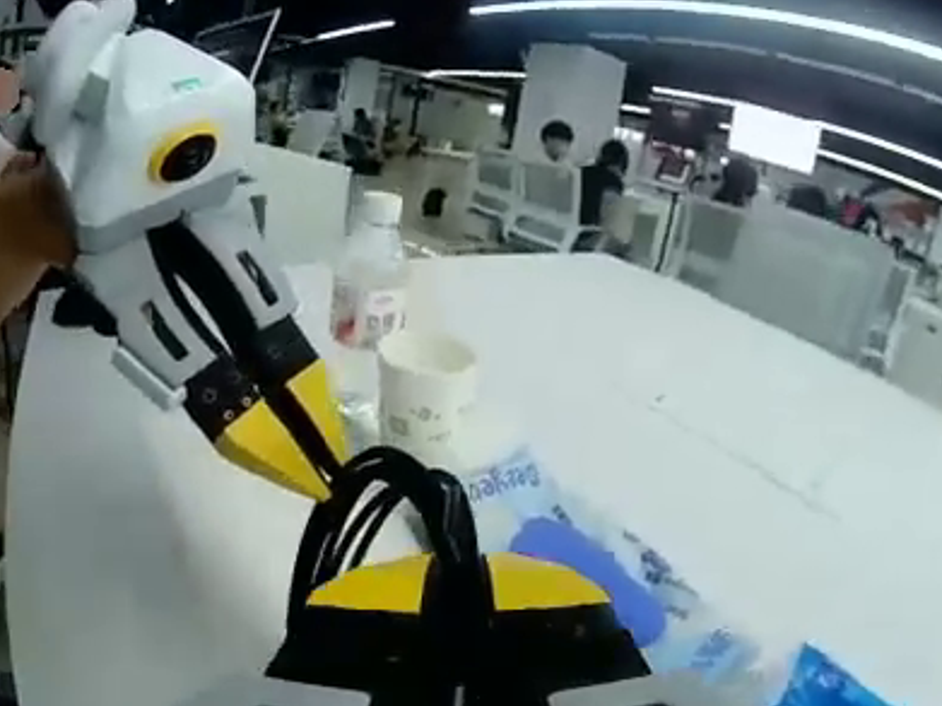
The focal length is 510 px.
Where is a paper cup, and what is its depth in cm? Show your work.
Position in the image: (410, 410)
Edges: (379, 397), (473, 397)
Size in pixels = 473 - 379 = 94 px
True size ≈ 6.3 cm
Distance from the camera = focal length × true size / size in pixels = 510 × 6.3 / 94 = 34.2 cm
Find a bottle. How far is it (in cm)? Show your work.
Position in the image: (372, 266)
Edges: (332, 304), (404, 310)
Size in pixels = √((404 - 332)² + (310 - 304)²) = 72 px
True size ≈ 5.4 cm
Distance from the camera = focal length × true size / size in pixels = 510 × 5.4 / 72 = 38.2 cm
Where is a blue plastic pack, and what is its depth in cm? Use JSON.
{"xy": [687, 644], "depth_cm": 21.9}
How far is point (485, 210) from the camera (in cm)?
344.2
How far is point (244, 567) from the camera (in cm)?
25.0
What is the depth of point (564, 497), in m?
0.335
